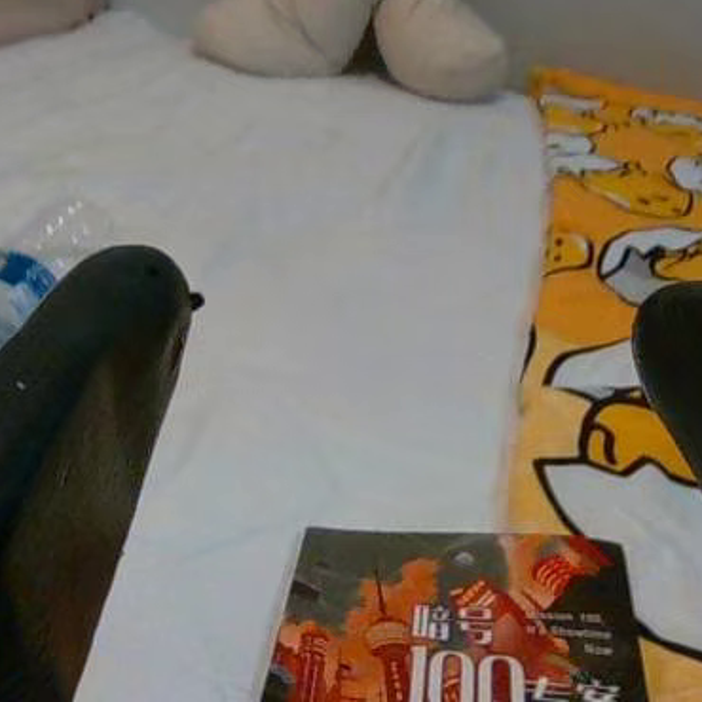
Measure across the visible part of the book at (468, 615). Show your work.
True span ≈ 13.9 cm
Edges: (283, 615), (632, 615)
Apparent span = 632 - 283 = 349 px
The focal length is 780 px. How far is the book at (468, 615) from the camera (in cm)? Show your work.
Depth = focal length · true span / apparent span = 780 · 13.9 / 349 = 31.1 cm
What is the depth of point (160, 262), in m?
0.096
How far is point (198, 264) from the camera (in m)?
0.581
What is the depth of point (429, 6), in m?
1.084
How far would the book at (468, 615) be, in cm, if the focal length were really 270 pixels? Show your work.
Depth = focal length · true span / apparent span = 270 · 13.9 / 349 = 10.8 cm
